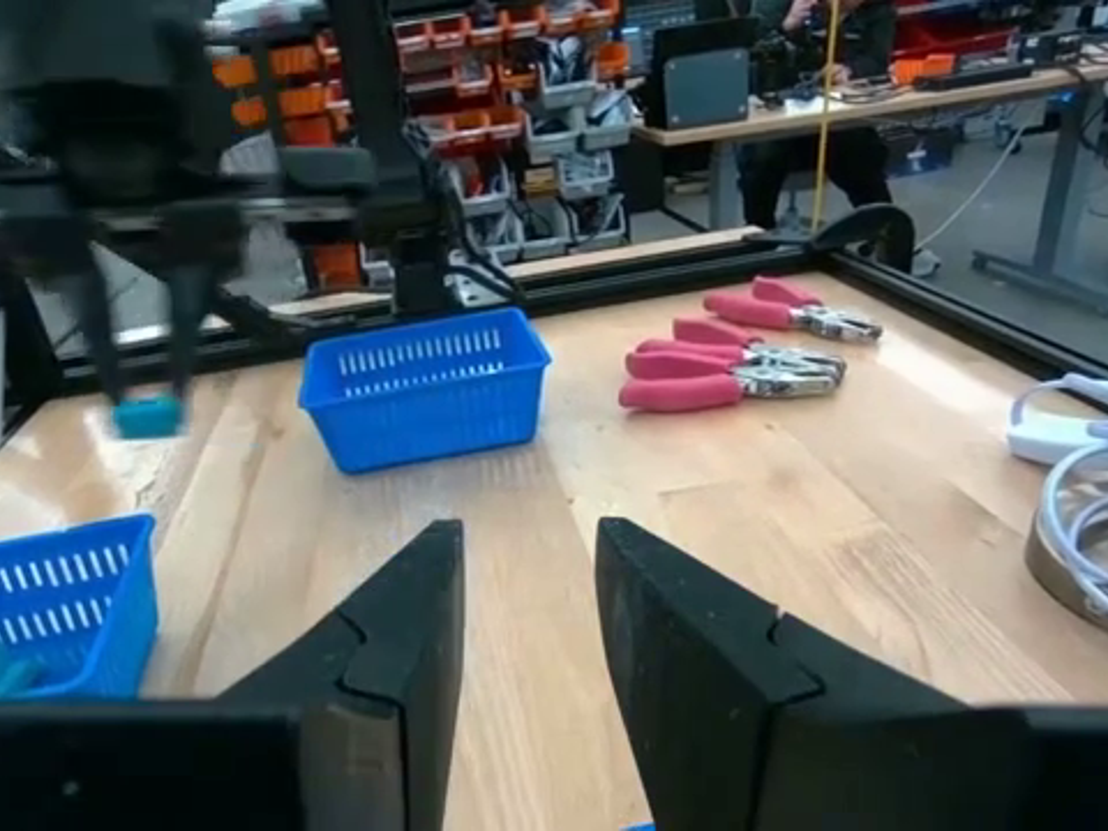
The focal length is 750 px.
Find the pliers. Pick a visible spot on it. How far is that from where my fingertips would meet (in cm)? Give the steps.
Where the fingertips would meet: at (528, 546), depth ≈ 10.9 cm
Pliers: at (779, 308), depth ≈ 57.3 cm
Forward = object depth − fingertip depth = 57.3 − 10.9 = 46.4 cm
Right of the fingertips ≈ 23.7 cm
Down from the fingertips ≈ -10.4 cm
Total distance = √(forward² + right² + down²) = √(46.4² + 23.7² + (-10.4)²) = 53.1 cm
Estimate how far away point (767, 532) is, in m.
0.360
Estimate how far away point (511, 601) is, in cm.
34.5
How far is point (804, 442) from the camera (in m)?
0.427
